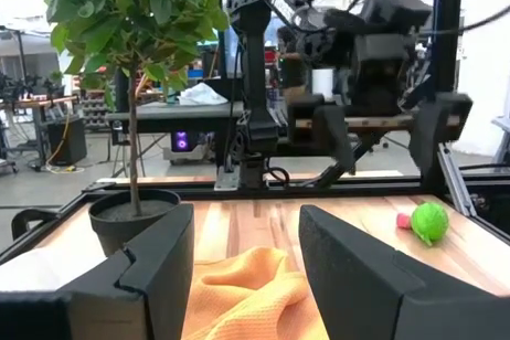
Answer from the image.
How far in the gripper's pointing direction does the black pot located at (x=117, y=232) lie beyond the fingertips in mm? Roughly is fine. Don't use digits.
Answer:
three hundred four millimetres
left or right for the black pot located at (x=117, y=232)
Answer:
left
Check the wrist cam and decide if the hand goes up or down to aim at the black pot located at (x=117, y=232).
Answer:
down
